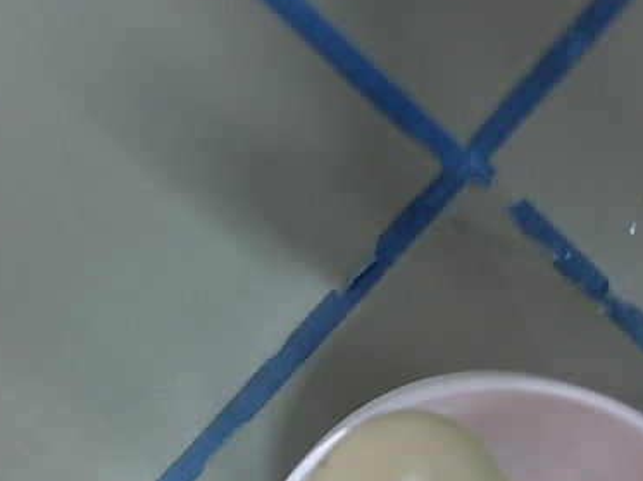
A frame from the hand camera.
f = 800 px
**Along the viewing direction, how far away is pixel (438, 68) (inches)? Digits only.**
10.7

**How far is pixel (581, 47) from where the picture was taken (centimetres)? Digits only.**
26.8

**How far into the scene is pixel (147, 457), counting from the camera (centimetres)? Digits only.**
28.8

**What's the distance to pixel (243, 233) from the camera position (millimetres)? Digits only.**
279

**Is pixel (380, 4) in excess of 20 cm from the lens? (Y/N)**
Y.

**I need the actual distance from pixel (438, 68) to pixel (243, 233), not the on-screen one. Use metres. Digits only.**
0.087

